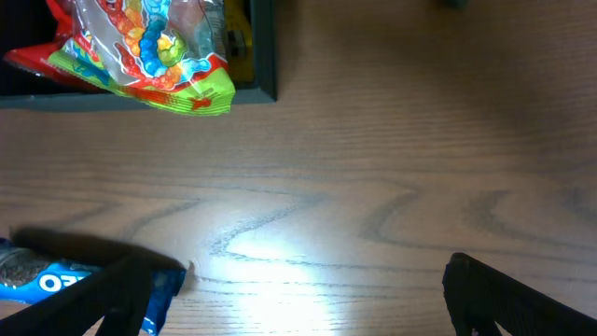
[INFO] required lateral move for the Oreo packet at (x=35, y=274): Left
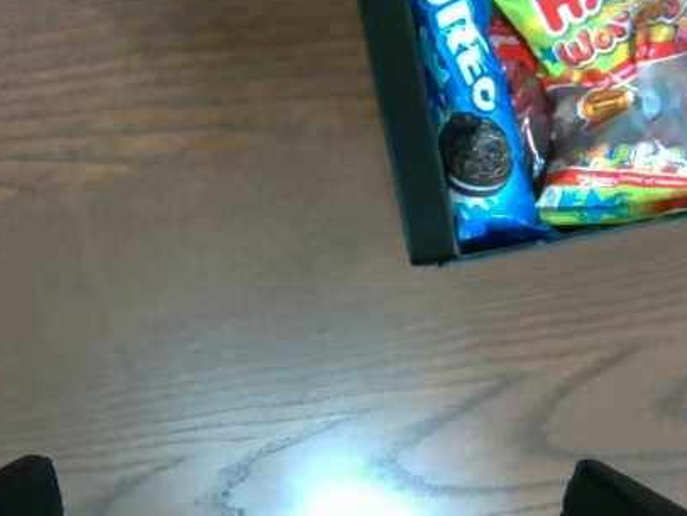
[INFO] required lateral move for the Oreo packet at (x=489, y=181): Right
